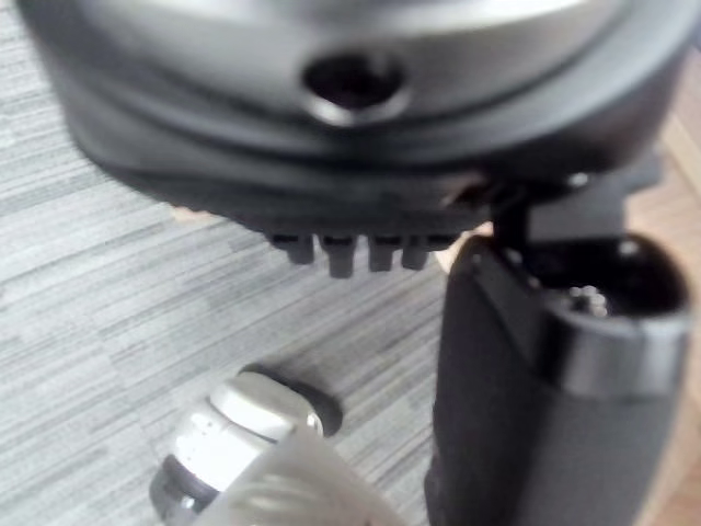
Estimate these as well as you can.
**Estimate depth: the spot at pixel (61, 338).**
19.8 inches, roughly.

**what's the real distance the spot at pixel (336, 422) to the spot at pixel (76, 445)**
approx 15.5 inches

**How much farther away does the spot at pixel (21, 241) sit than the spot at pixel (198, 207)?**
About 17.7 inches.

